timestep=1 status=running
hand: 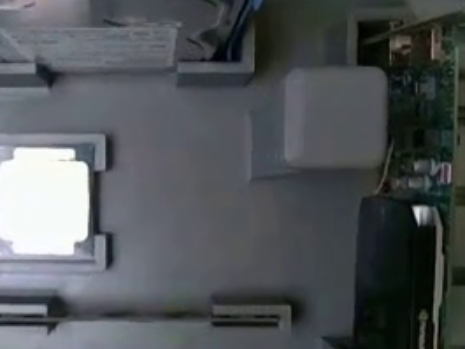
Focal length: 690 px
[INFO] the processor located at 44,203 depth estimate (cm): 31.1
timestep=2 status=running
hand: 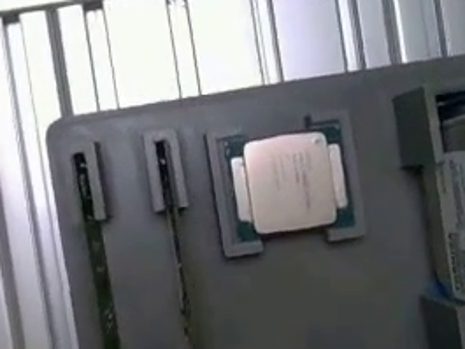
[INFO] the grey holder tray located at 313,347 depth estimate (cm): 32.5
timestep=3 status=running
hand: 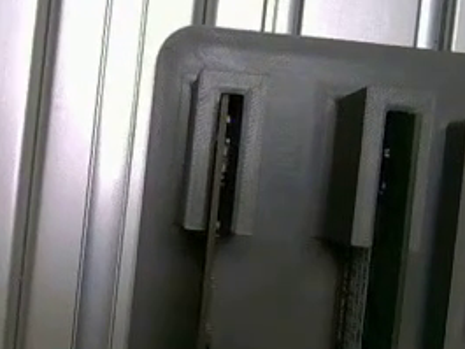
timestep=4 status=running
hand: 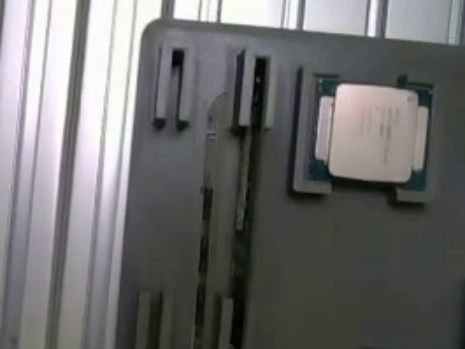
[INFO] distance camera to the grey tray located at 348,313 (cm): 32.7
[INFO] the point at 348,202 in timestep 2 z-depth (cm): 31.8
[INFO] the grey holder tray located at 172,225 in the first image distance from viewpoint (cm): 33.0
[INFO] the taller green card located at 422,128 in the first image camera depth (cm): 27.9
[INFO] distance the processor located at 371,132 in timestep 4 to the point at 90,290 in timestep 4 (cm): 14.6
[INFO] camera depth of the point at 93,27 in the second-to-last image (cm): 17.7
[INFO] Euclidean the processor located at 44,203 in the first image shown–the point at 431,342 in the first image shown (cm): 17.3
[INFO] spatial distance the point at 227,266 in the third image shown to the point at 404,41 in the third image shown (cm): 7.4
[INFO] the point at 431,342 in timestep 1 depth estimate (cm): 26.8
